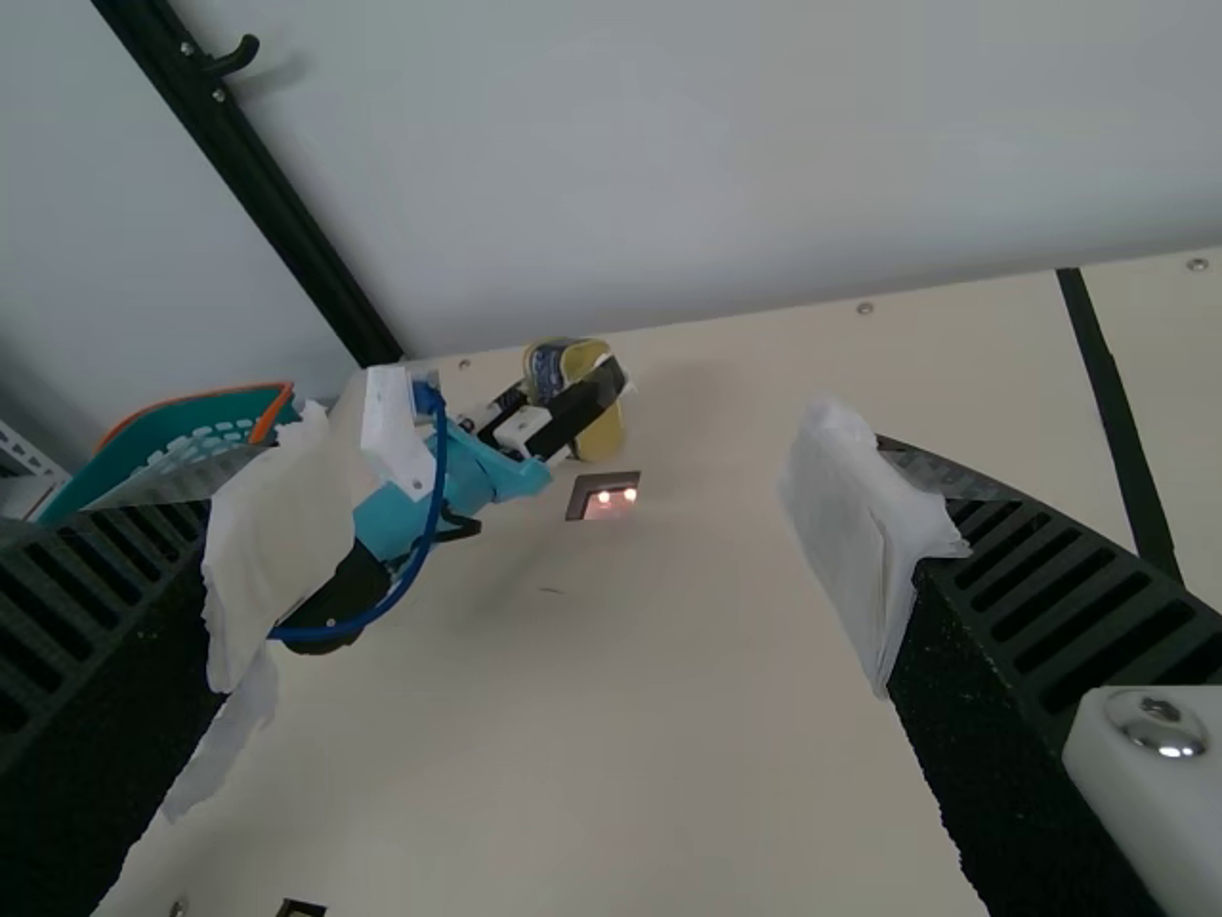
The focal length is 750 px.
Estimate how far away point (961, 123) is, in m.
0.623
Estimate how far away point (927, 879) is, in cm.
39.0
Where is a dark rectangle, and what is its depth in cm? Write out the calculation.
Location: (587, 490)
Edges: (572, 498), (636, 493)
Apparent size = sqrt((636 - 572)^2 + (498 - 493)^2) = 64 px
Physical size: about 5.8 cm
Depth = focal length * physical size / apparent size = 750 * 5.8 / 64 = 68.0 cm
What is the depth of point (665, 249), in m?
0.766
